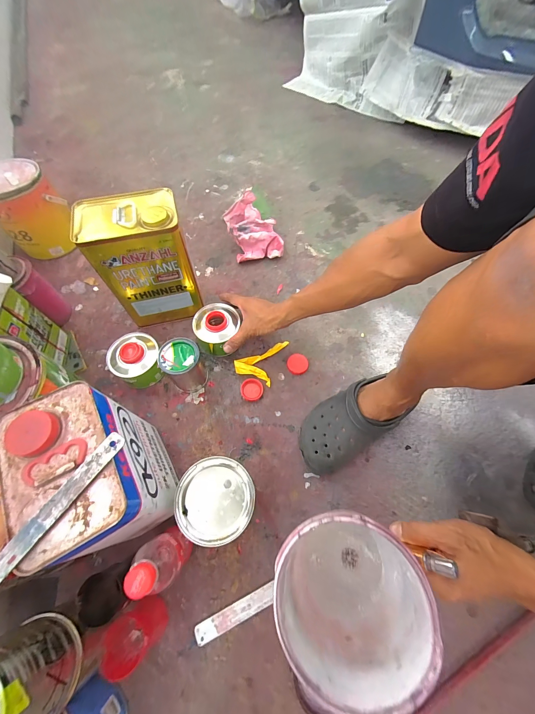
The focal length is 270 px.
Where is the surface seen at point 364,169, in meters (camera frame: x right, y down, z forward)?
(0.329, -0.637, 0.935)

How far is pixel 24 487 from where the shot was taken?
0.908ft

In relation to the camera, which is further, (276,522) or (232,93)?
(232,93)

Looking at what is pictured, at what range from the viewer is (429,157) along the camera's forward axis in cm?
101.1

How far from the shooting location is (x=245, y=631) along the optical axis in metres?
0.41

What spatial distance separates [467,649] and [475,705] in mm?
56

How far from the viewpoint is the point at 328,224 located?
0.81 m

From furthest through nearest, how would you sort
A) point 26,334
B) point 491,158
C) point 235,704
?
point 26,334 > point 235,704 > point 491,158

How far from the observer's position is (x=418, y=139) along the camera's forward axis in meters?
1.05

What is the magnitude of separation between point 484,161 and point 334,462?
438 millimetres

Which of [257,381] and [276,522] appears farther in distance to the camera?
[257,381]

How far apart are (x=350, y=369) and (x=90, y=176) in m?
1.05

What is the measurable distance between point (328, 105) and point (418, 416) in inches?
49.79

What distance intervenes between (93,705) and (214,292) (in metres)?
0.70

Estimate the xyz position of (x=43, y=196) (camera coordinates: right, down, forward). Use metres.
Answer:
(-0.533, -0.382, 0.652)

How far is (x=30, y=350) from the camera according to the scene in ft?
1.34

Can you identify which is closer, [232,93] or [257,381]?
[257,381]

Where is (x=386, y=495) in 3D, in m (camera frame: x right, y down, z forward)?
(0.218, 0.253, 0.501)

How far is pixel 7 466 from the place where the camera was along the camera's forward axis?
0.29 meters

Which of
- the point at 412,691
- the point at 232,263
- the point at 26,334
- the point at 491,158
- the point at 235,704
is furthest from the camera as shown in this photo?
the point at 232,263

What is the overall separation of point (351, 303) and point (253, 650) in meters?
0.53

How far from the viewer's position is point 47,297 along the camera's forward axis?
0.59 m

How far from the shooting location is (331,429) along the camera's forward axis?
0.50 metres
